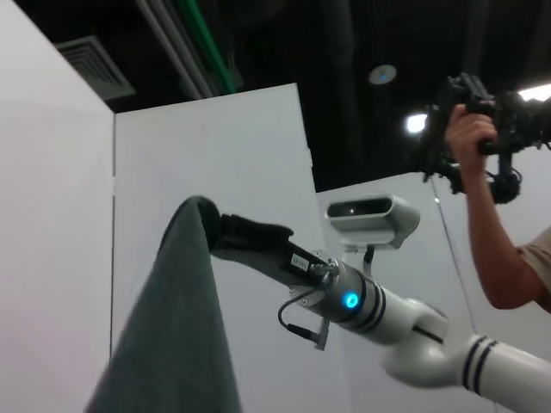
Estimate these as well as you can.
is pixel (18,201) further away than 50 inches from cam No
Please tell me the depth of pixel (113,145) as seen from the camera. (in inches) ~42.2 inches
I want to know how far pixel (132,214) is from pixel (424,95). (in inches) ~150.2 inches
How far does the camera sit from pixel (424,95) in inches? ~171.9 inches
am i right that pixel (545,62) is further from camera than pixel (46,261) Yes
